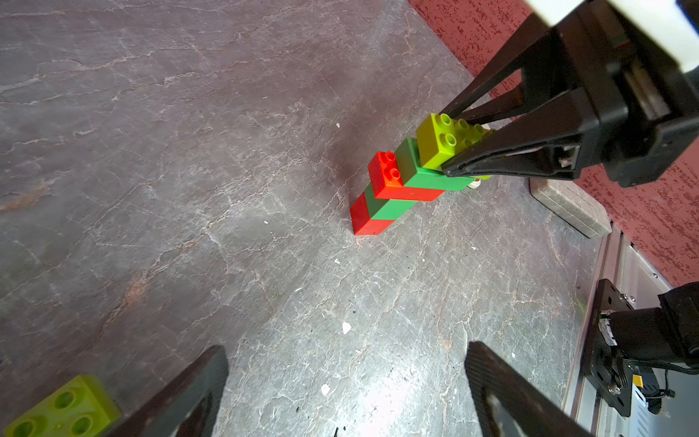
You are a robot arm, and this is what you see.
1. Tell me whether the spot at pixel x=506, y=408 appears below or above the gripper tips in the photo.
In the photo, the spot at pixel x=506, y=408 is below the gripper tips.
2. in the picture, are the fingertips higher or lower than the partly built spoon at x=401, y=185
In the picture, the fingertips appear lower than the partly built spoon at x=401, y=185.
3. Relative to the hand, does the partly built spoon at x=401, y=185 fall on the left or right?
Right, no doubt.
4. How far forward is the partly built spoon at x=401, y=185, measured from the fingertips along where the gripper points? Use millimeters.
125 millimeters more.
